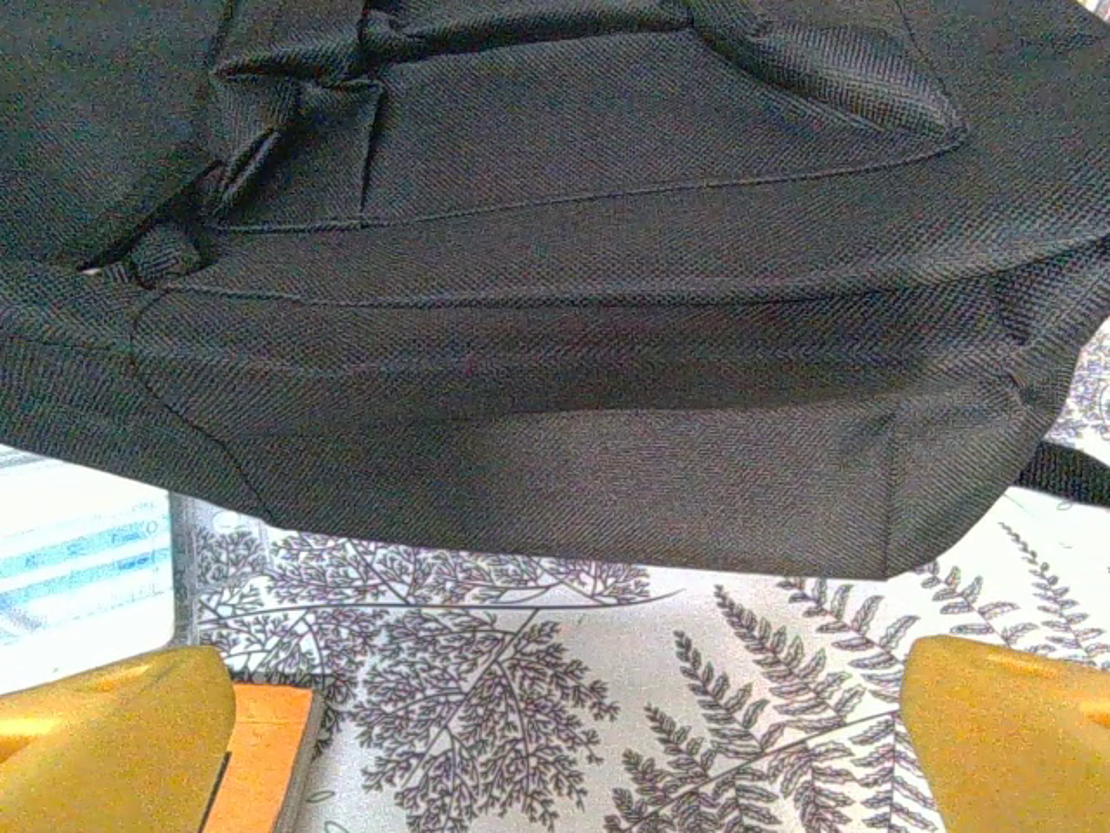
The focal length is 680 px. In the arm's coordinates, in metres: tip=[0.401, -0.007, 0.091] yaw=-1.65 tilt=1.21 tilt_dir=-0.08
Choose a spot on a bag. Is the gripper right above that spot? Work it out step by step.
Bag: at (448, 304)
Where the gripper would land: (572, 819)
Error right in the image ≈ -0.021 m
Error up in the image ≈ 0.068 m
Image right, in the arm's axes = (cos(yaw), sin(yaw)) = (cos(-1.65), sin(-1.65)) = (-0.079, -0.997)
Image up, in the arm's axes = (-sin(yaw), cos(yaw)) = (0.997, -0.079)
Move = error right × image right + error up × image up = -0.021 × (-0.079, -0.997) + 0.068 × (0.997, -0.079) = (0.069, 0.016) m
New position = tip + move = (0.401, -0.007) + (0.069, 0.016) = (0.470, 0.009) m
Distance to move = √(0.069² + 0.016²) = 0.071 m
Lined up (within 0.02 m)? 0.071 ≥ 0.02, so no
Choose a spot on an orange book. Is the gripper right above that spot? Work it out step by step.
Orange book: at (261, 785)
Where the gripper would land: (572, 819)
Error right in the image ≈ -0.069 m
Error up in the image ≈ 0.007 m
Image right, in the arm's axes = (cos(yaw), sin(yaw)) = (cos(-1.65), sin(-1.65)) = (-0.079, -0.997)
Image up, in the arm's axes = (-sin(yaw), cos(yaw)) = (0.997, -0.079)
Move = error right × image right + error up × image up = -0.069 × (-0.079, -0.997) + 0.007 × (0.997, -0.079) = (0.012, 0.068) m
New position = tip + move = (0.401, -0.007) + (0.012, 0.068) = (0.413, 0.061) m
Distance to move = √(0.012² + 0.068²) = 0.069 m
Lined up (within 0.02 m)? 0.069 ≥ 0.02, so no
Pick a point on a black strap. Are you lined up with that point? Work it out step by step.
Black strap: at (1065, 472)
Where the gripper would land: (572, 819)
Error right in the image ≈ 0.155 m
Error up in the image ≈ 0.091 m
Image right, in the arm's axes = (cos(yaw), sin(yaw)) = (cos(-1.65), sin(-1.65)) = (-0.079, -0.997)
Image up, in the arm's axes = (-sin(yaw), cos(yaw)) = (0.997, -0.079)
Move = error right × image right + error up × image up = 0.155 × (-0.079, -0.997) + 0.091 × (0.997, -0.079) = (0.078, -0.162) m
New position = tip + move = (0.401, -0.007) + (0.078, -0.162) = (0.479, -0.169) m
Distance to move = √(0.078² + (-0.162)²) = 0.180 m
Lined up (within 0.02 m)? 0.180 ≥ 0.02, so no
